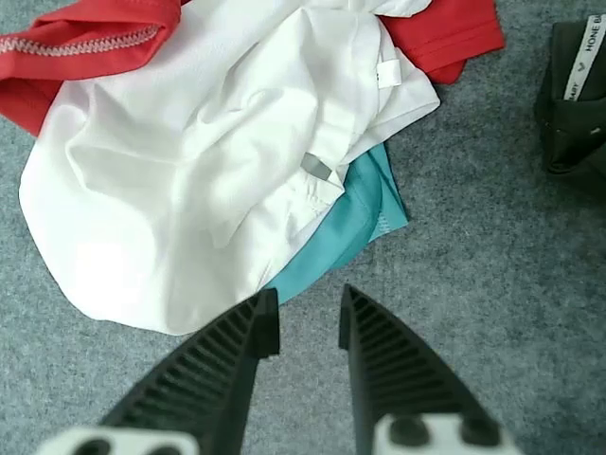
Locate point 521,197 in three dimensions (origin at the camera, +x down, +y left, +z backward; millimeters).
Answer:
(-19, -132, -258)

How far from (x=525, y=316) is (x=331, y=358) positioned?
0.121m

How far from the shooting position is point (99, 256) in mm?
194

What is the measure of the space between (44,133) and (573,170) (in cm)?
26.8

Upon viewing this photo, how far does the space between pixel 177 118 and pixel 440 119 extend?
0.159m

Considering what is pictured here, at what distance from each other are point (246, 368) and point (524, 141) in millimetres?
229

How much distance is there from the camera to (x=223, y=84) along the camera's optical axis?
21.0 cm

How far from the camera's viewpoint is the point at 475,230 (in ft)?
0.863

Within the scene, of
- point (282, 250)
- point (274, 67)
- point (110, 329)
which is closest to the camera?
point (274, 67)

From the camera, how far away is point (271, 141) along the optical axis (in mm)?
222

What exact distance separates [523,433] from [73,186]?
280 mm

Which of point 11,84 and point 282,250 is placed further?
point 282,250

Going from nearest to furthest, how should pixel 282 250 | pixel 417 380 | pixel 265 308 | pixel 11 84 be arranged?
pixel 417 380 → pixel 265 308 → pixel 11 84 → pixel 282 250

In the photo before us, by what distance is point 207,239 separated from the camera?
229mm

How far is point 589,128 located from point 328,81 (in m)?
0.144

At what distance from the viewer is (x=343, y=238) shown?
252 millimetres

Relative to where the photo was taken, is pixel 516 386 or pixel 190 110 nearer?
pixel 190 110

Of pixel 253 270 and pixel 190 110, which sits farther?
pixel 253 270

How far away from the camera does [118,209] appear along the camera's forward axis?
7.42 inches

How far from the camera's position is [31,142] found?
33.4cm

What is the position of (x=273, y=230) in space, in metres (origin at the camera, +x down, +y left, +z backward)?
(0.001, 0.016, -0.241)

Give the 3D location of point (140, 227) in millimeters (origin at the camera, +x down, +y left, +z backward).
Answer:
(-1, 70, -187)

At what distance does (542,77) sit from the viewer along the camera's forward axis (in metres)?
0.255
